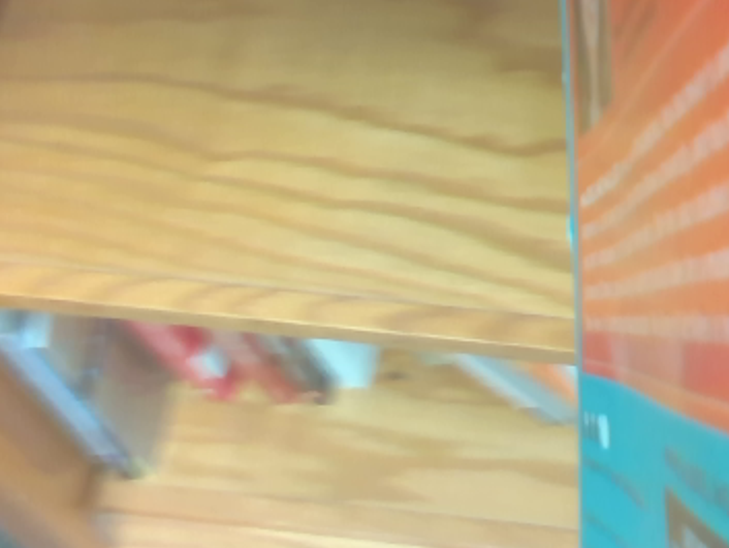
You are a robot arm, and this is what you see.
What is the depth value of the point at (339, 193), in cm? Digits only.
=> 62.3
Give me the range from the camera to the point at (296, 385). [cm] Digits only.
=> 94.0
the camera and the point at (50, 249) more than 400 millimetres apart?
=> yes
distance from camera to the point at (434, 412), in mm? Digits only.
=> 959
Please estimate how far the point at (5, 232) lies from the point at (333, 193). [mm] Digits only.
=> 161
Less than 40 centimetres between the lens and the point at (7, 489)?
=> no
